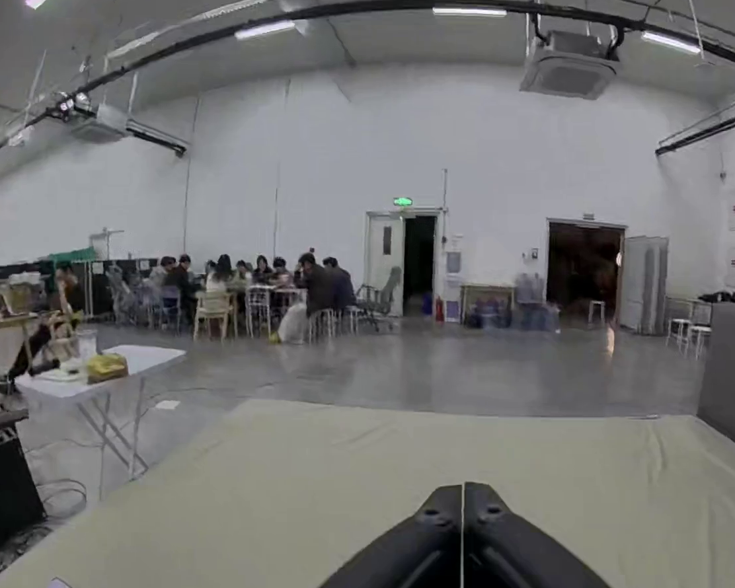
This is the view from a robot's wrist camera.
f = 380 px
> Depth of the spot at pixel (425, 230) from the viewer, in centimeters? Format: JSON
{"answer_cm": 722.3}
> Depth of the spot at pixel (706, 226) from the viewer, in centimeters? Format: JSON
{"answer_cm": 560.8}
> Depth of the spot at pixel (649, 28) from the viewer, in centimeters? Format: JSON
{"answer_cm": 239.2}
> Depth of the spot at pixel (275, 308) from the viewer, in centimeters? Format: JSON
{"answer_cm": 561.3}
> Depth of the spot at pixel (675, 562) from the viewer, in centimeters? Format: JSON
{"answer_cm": 44.4}
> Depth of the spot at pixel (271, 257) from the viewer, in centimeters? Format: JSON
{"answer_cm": 776.3}
